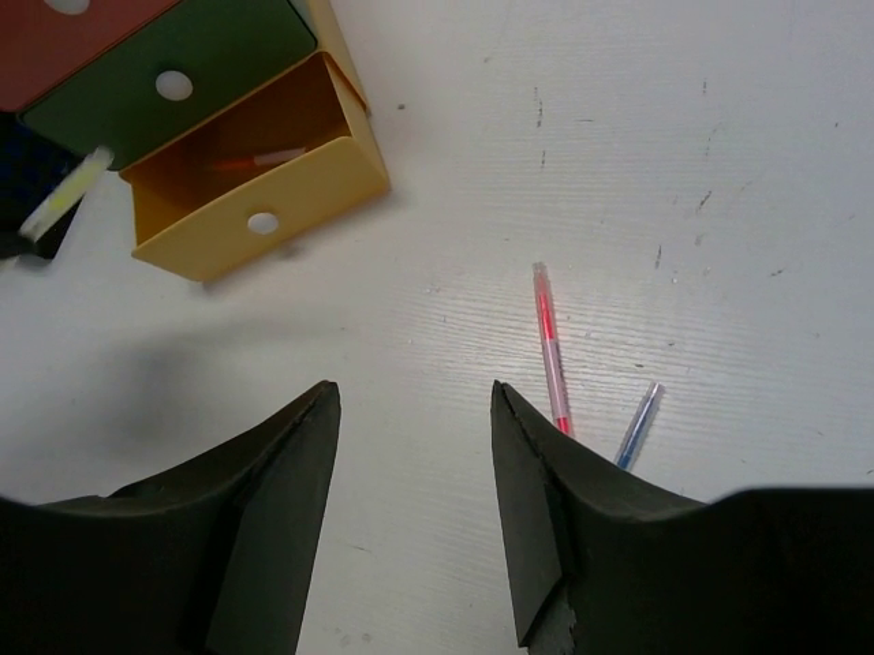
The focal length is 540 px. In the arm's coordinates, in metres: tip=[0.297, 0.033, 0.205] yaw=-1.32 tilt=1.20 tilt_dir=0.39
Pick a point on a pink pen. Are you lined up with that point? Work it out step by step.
Pink pen: pixel (556, 385)
Where the gripper would land if lowered straight down: (532, 449)
Gap right in the picture: about 0.018 m
Gap up in the picture: about 0.037 m
Picture right, in the arm's axes = (cos(yaw), sin(yaw)) = (cos(-1.32), sin(-1.32)) = (0.248, -0.969)
Picture up, in the arm's axes = (-sin(yaw), cos(yaw)) = (0.969, 0.248)
Move = gap right * picture right + gap up * picture up = 0.018 * (0.248, -0.969) + 0.037 * (0.969, 0.248) = (0.040, -0.008) m
Goal = tip + move = (0.297, 0.033) + (0.040, -0.008) = (0.337, 0.025) m
Length of the move = sqrt(0.040^2 + (-0.008)^2) = 0.041 m
Lined up (within 0.02 m)? 0.041 >= 0.02, so no
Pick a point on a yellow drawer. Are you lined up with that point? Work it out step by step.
Yellow drawer: pixel (205, 219)
Where the gripper would land if lowered straight down: (532, 449)
Gap right in the picture: about -0.207 m
Gap up in the picture: about 0.156 m
Picture right, in the arm's axes = (cos(yaw), sin(yaw)) = (cos(-1.32), sin(-1.32)) = (0.248, -0.969)
Picture up, in the arm's axes = (-sin(yaw), cos(yaw)) = (0.969, 0.248)
Move = gap right * picture right + gap up * picture up = -0.207 * (0.248, -0.969) + 0.156 * (0.969, 0.248) = (0.100, 0.239) m
Goal = tip + move = (0.297, 0.033) + (0.100, 0.239) = (0.397, 0.272) m
Length of the move = sqrt(0.100^2 + 0.239^2) = 0.259 m
Lined up (within 0.02 m)? 0.259 >= 0.02, so no
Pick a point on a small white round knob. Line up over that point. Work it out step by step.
Small white round knob: pixel (174, 85)
Where the gripper would land if lowered straight down: (532, 449)
Gap right in the picture: about -0.199 m
Gap up in the picture: about 0.226 m
Picture right, in the arm's axes = (cos(yaw), sin(yaw)) = (cos(-1.32), sin(-1.32)) = (0.248, -0.969)
Picture up, in the arm's axes = (-sin(yaw), cos(yaw)) = (0.969, 0.248)
Move = gap right * picture right + gap up * picture up = -0.199 * (0.248, -0.969) + 0.226 * (0.969, 0.248) = (0.170, 0.249) m
Goal = tip + move = (0.297, 0.033) + (0.170, 0.249) = (0.467, 0.282) m
Length of the move = sqrt(0.170^2 + 0.249^2) = 0.301 m
Lined up to begin with (within 0.02 m)? 0.301 >= 0.02, so no
